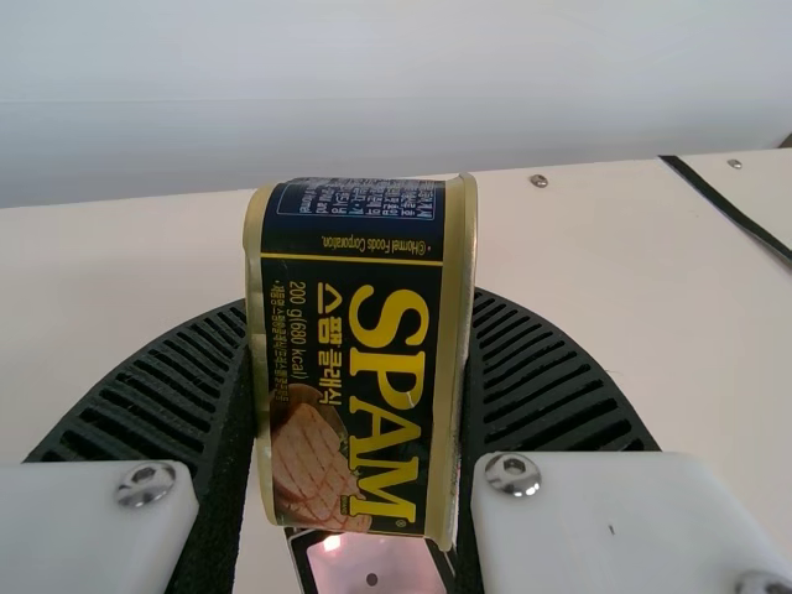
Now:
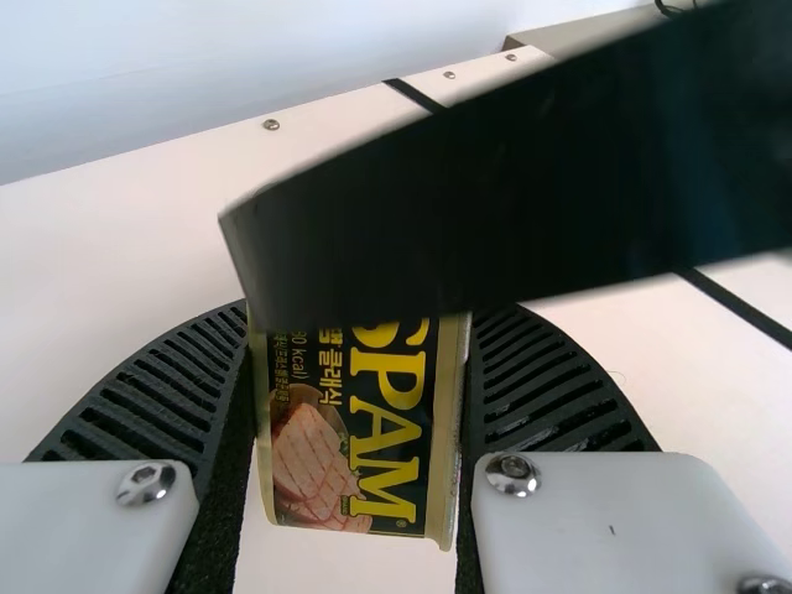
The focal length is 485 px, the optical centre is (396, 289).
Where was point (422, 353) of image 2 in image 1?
moved
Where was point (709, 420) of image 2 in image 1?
out of view
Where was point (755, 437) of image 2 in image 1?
out of view
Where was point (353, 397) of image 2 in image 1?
moved
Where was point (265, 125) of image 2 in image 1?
[533, 180]
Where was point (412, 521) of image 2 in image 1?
moved
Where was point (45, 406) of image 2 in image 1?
hidden
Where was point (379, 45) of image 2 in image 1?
[657, 114]
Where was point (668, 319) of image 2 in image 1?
out of view
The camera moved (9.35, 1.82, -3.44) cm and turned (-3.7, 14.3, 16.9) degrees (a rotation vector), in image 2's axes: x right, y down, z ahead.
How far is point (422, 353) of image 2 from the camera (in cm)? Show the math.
Same point in image 1: it moved, so can't triangulate
Depth ≈ 10.2 cm
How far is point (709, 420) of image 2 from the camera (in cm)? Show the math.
Same point in image 1: out of view, so can't triangulate
Depth ≈ 30.4 cm
